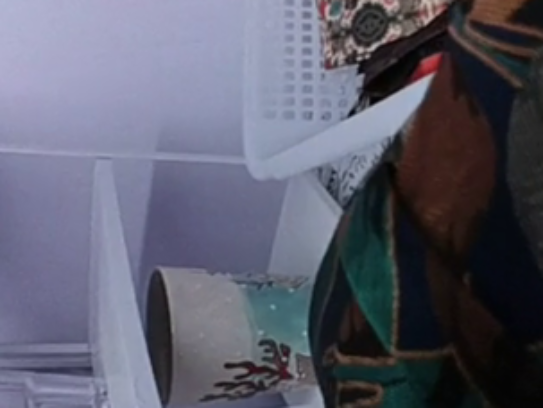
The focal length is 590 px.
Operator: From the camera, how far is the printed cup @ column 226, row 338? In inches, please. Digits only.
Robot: 13.6
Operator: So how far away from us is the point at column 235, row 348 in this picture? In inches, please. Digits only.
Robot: 13.7
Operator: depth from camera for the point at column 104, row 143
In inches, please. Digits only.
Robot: 22.2
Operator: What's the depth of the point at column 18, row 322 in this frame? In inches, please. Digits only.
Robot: 23.7
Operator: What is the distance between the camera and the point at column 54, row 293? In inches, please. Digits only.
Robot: 23.8
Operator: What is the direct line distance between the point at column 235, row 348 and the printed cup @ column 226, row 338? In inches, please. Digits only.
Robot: 0.3
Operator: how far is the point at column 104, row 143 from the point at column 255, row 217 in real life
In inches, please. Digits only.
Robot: 7.3
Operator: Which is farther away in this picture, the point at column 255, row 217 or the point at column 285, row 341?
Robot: point at column 255, row 217
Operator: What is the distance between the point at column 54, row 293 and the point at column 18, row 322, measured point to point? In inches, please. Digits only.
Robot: 2.2
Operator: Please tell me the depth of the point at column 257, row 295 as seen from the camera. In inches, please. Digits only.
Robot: 14.4
